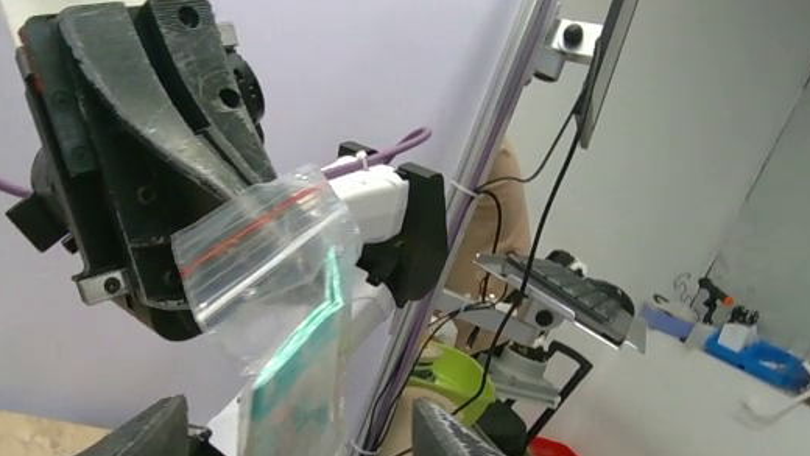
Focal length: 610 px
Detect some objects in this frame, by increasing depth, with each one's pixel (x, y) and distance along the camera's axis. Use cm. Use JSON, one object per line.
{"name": "black keyboard", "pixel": [606, 310], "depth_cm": 67.8}
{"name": "green bowl", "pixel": [454, 374], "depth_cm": 112.0}

